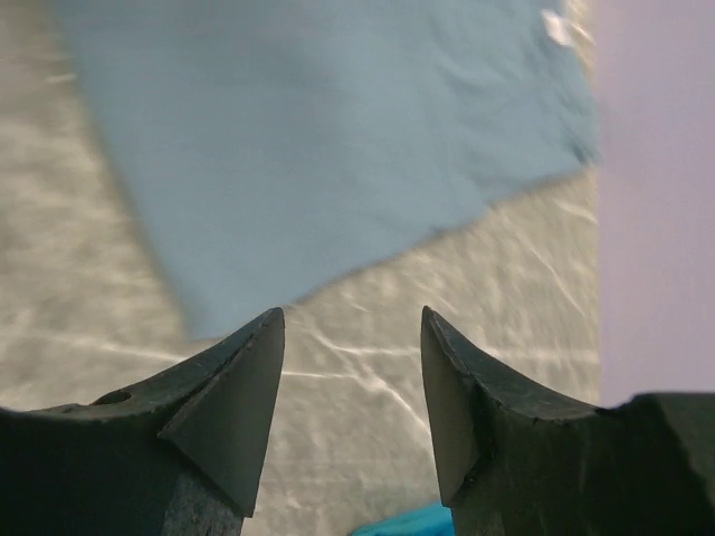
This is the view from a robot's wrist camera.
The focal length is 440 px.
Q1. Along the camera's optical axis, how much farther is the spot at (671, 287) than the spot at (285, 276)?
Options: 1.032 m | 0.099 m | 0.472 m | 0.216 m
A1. 0.099 m

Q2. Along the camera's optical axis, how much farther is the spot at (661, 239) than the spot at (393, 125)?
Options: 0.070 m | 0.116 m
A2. 0.070 m

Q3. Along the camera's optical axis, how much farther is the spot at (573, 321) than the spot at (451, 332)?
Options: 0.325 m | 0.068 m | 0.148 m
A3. 0.325 m

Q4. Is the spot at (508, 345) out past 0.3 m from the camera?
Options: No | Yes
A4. Yes

